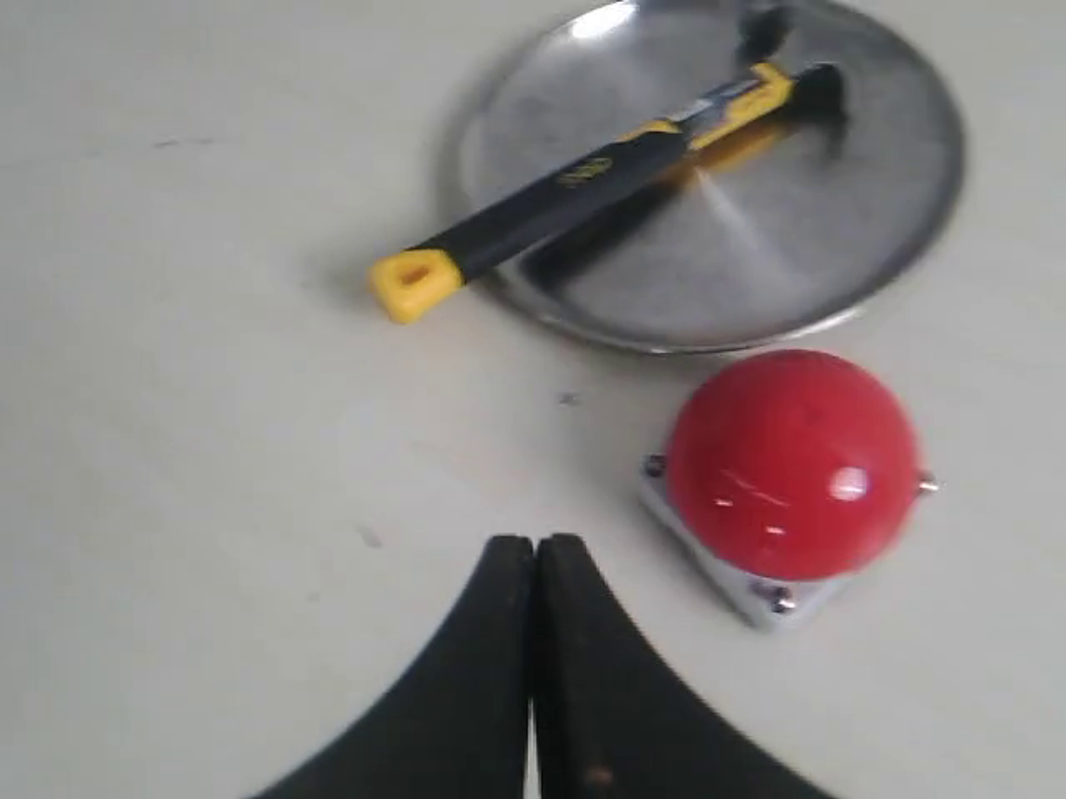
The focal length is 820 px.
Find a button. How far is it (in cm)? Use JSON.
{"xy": [795, 458], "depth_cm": 25.7}
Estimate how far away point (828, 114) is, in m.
0.44
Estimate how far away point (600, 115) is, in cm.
46.3
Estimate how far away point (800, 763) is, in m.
0.29
